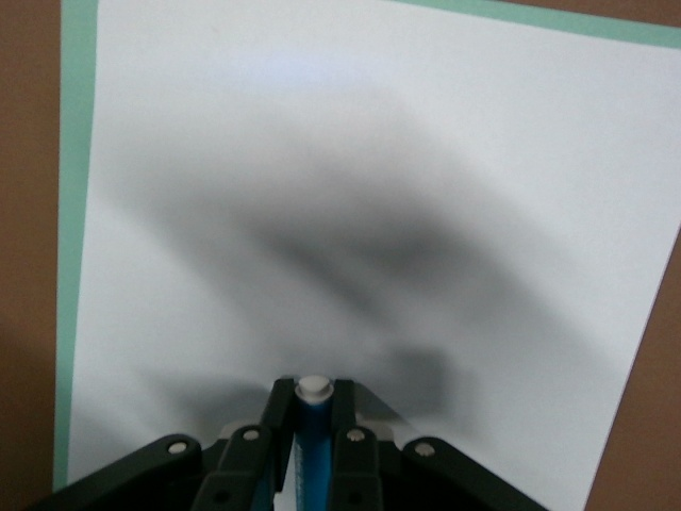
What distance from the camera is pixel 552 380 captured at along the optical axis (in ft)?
0.51

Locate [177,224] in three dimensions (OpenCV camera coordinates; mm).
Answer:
(-62, -12, 153)

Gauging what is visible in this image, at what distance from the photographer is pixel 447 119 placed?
13.9 cm

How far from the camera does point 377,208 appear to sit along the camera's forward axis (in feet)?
0.48

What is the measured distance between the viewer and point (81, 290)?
0.16 m

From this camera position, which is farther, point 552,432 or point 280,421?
point 552,432

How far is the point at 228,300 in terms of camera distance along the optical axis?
0.16m

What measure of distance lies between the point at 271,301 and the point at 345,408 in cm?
4.7

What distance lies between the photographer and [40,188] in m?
0.15

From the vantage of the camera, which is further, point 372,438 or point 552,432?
point 552,432

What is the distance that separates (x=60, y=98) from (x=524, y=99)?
0.537ft

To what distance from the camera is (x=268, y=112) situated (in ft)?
0.47

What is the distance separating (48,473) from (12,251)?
98mm

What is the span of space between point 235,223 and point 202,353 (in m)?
0.05

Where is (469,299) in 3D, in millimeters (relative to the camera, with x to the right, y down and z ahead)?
(46, 15, 150)

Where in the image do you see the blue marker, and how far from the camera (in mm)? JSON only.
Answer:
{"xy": [314, 446], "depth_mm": 147}

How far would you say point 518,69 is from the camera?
0.443 feet

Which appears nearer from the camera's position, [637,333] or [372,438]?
[372,438]
